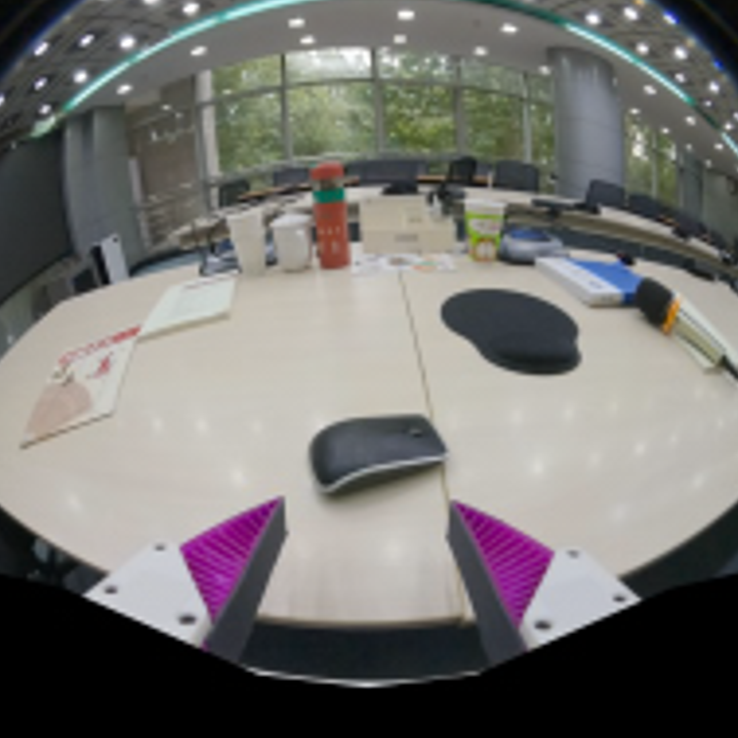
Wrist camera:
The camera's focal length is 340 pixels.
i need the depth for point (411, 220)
~0.77 metres

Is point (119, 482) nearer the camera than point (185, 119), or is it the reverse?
Point (119, 482)

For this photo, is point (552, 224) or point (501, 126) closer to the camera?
Point (552, 224)

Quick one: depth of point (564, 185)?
~3.37 metres

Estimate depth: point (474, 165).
~2.67 metres

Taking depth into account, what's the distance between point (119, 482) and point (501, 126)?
~6.25 metres

